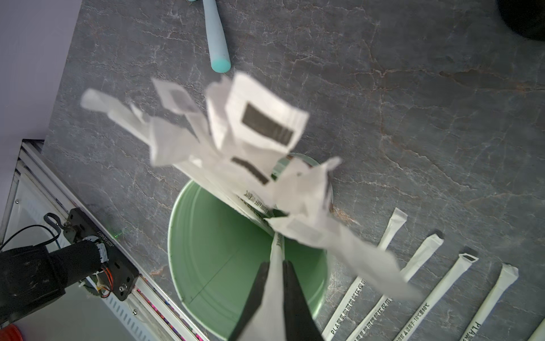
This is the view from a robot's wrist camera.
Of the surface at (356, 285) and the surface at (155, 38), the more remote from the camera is the surface at (155, 38).
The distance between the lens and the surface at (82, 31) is 35.9 cm.
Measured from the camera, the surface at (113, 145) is 35.6 cm away.
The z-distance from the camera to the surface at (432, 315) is 22.0 cm.
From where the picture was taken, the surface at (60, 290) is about 30.3 cm away.
